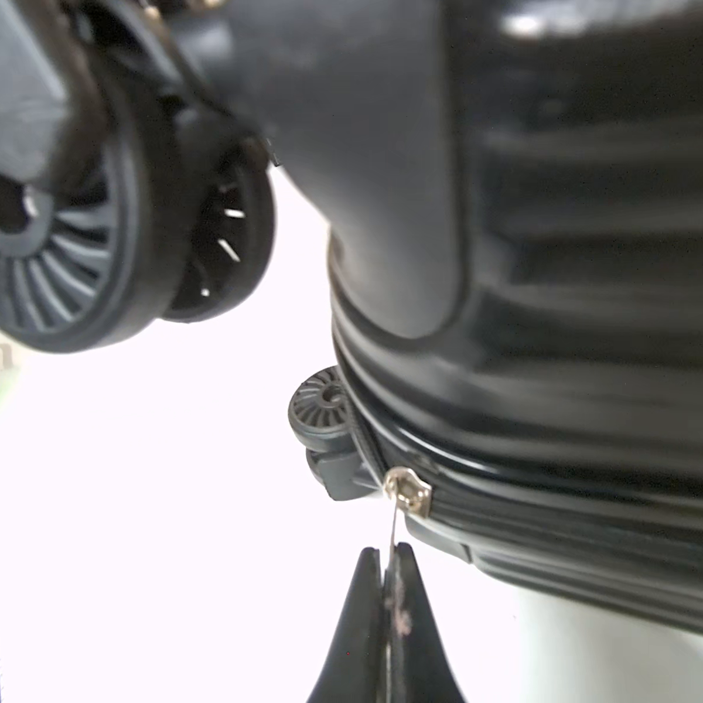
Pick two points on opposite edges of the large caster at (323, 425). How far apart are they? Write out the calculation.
True span ~ 6.2 cm
Edges: (308, 379), (348, 499)
Apparent span = sqrt((348 - 308)**2 + (499 - 379)**2) = 126 px
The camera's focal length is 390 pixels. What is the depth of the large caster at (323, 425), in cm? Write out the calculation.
Depth = focal length * true span / apparent span = 390 * 6.2 / 126 = 19.2 cm
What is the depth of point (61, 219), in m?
0.075
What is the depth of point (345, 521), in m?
0.206
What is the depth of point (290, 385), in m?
0.273
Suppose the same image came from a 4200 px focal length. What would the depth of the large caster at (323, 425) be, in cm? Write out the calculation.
Depth = focal length * true span / apparent span = 4200 * 6.2 / 126 = 206.7 cm
